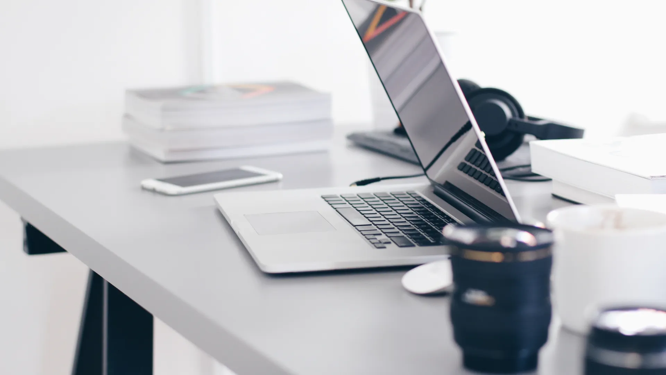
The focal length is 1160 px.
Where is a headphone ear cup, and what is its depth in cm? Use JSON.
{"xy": [497, 123], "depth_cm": 126.5}
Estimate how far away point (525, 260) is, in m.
0.736
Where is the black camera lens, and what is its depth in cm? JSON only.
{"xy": [500, 295], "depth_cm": 73.8}
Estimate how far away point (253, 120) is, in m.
1.402
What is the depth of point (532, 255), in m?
0.736
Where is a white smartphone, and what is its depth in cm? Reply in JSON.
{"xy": [210, 180], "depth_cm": 122.8}
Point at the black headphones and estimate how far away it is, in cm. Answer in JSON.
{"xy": [508, 119], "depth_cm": 126.3}
